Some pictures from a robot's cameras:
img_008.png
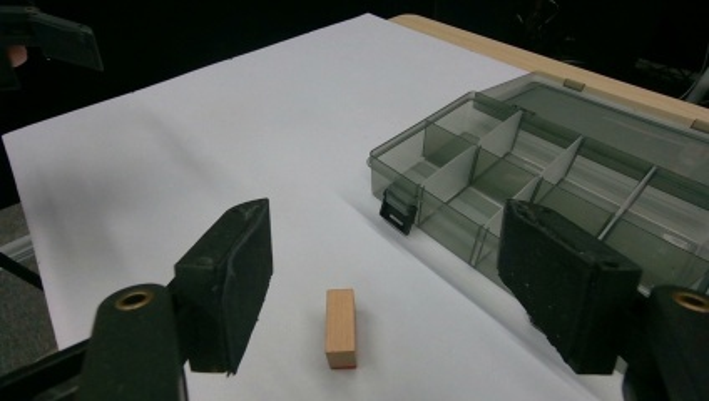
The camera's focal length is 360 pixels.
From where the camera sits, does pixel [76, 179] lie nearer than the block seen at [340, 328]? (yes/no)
no
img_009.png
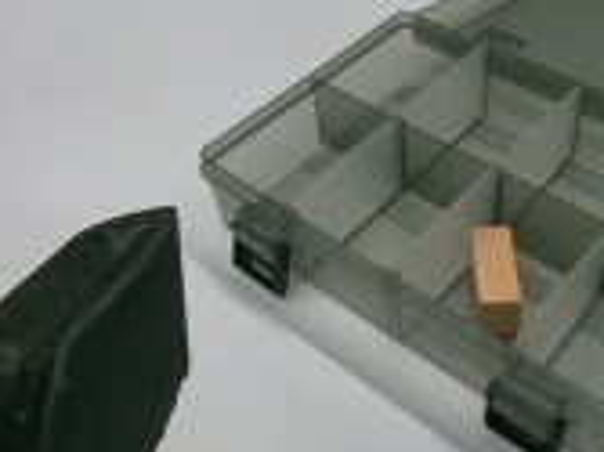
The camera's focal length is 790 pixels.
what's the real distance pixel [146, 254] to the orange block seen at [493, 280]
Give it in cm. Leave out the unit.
20.6
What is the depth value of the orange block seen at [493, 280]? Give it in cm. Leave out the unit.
27.1
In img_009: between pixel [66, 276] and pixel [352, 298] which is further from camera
pixel [352, 298]
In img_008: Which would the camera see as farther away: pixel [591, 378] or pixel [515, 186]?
pixel [515, 186]
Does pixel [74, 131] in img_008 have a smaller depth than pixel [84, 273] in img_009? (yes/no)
no
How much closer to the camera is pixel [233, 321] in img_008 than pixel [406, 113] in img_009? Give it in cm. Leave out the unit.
24.9
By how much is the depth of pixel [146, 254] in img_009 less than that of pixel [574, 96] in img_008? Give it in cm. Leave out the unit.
28.8
